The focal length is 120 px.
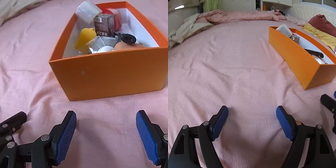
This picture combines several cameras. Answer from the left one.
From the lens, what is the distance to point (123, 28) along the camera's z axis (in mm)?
274

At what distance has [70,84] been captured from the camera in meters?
0.14

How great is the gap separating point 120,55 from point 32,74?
18.0 cm

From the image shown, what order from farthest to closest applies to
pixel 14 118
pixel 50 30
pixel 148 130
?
pixel 50 30
pixel 14 118
pixel 148 130

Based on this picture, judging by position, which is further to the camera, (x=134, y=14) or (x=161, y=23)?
(x=161, y=23)

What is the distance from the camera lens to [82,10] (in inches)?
8.92

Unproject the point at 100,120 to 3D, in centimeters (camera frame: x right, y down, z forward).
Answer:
(1.8, 4.0, 13.4)

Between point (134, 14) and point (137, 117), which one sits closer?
point (137, 117)

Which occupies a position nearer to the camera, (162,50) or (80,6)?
(162,50)

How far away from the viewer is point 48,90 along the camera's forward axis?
0.605 feet

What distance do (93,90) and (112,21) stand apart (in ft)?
0.53

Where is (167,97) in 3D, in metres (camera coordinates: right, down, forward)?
(0.103, 0.018, 0.129)

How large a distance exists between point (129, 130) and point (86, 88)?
0.07 m

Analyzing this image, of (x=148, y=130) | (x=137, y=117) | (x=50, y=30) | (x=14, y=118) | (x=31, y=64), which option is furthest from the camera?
(x=50, y=30)

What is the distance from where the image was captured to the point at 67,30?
0.19 m

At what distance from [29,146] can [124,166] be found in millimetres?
84

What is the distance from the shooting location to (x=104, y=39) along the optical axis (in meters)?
0.20

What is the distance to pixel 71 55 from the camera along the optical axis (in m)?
0.19

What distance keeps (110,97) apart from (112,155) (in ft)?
0.23

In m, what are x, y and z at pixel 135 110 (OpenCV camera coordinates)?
(0.058, 0.031, 0.130)

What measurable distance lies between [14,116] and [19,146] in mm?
76

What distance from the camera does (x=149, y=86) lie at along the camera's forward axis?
0.440 ft

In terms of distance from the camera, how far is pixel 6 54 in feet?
1.05
